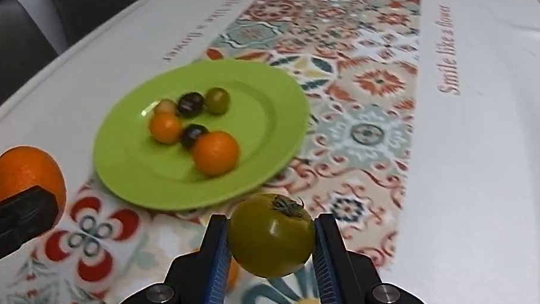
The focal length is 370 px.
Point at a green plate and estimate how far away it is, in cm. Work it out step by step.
Position in the image: (267, 115)
Opposite edges: (98, 176), (303, 92)
Size in pixels = sqrt((303 - 98)^2 + (176 - 92)^2) = 222 px
Actual size: about 21.5 cm
Depth = focal length * actual size / size in pixels = 370 * 21.5 / 222 = 35.8 cm
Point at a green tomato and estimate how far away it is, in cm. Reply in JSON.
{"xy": [271, 235], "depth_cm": 10.5}
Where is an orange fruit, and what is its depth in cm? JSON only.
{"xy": [21, 168], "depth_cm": 12.3}
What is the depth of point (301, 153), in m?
0.331
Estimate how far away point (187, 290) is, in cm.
8.1
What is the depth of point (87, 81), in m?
0.492
